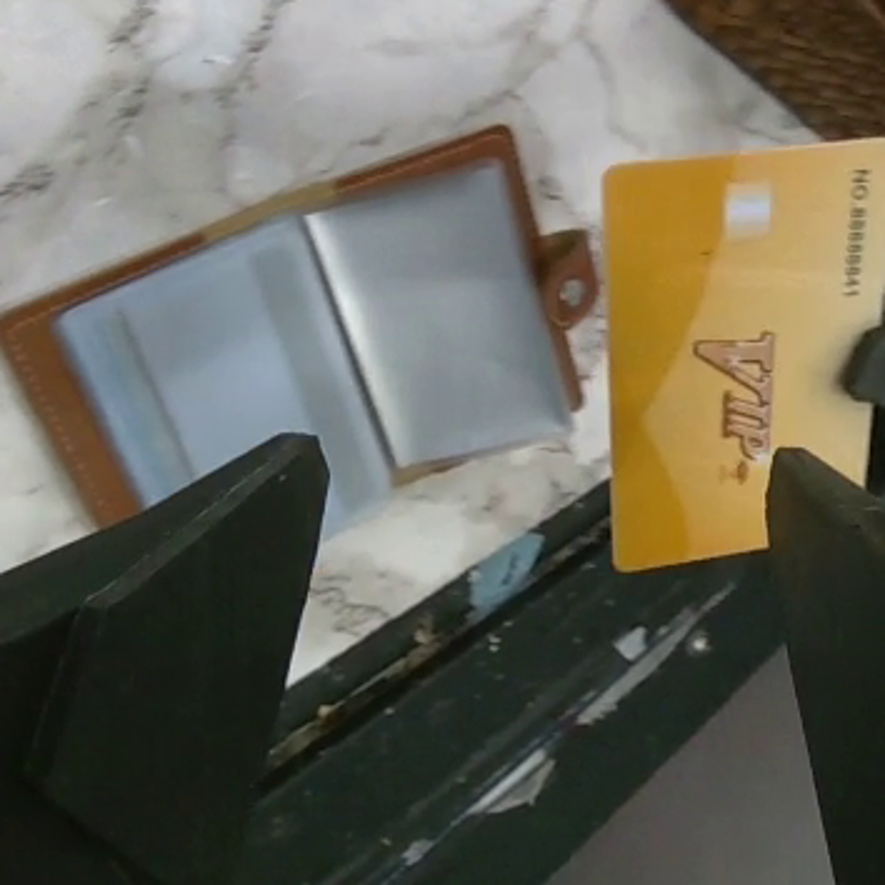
[INFO] the thin yellow card at (746,261) physical width: 0.046 m
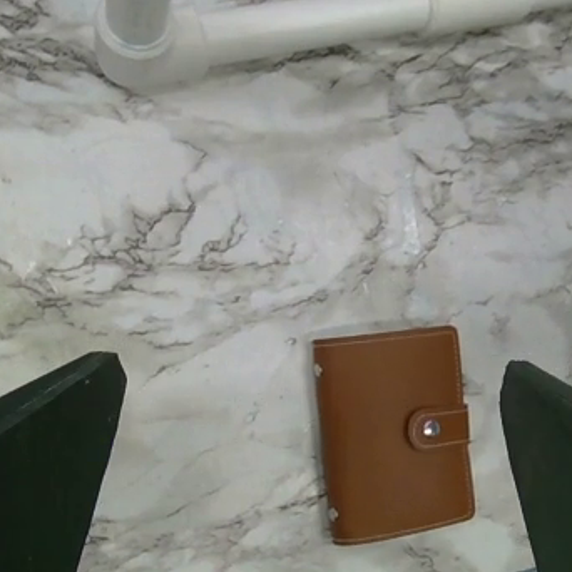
[INFO] the wallet at (392,412) physical width: 0.079 m
